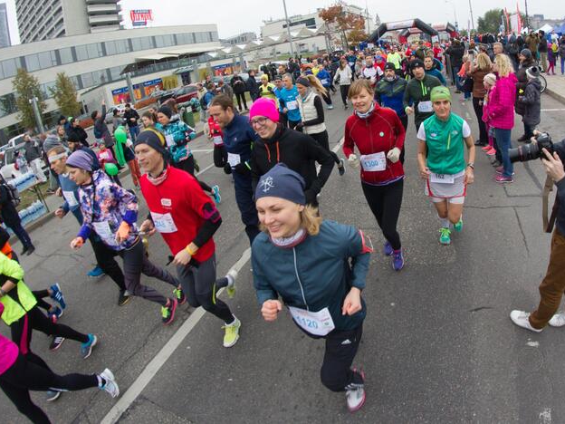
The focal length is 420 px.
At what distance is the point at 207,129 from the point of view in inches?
321

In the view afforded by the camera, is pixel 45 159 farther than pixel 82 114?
No

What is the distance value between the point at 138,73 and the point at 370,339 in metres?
64.8

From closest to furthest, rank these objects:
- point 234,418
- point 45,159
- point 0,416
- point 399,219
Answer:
1. point 234,418
2. point 0,416
3. point 399,219
4. point 45,159

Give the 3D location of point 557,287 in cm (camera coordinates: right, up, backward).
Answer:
(206, -57, -307)

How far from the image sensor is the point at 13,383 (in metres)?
3.16

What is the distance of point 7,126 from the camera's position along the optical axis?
52.2m

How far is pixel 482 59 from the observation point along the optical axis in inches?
325

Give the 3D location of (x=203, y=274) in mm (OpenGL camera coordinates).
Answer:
(-719, -572, -3806)

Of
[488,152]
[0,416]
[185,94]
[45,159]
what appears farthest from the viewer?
[185,94]

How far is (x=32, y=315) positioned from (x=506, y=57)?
740 cm

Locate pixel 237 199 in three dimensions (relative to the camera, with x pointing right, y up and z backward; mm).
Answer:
(-547, 151, -5122)

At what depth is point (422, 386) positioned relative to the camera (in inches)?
125

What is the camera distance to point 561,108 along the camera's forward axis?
1189cm

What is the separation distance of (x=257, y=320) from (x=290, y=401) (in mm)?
1193

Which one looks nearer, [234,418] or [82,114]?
[234,418]

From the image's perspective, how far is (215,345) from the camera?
415 centimetres

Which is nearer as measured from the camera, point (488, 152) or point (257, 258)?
point (257, 258)

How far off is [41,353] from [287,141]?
11.9 feet

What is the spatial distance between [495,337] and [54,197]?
11.9 metres

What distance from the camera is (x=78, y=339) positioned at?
4.36 meters

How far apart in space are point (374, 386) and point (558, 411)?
124 centimetres

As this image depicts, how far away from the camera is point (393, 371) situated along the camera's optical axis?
133 inches
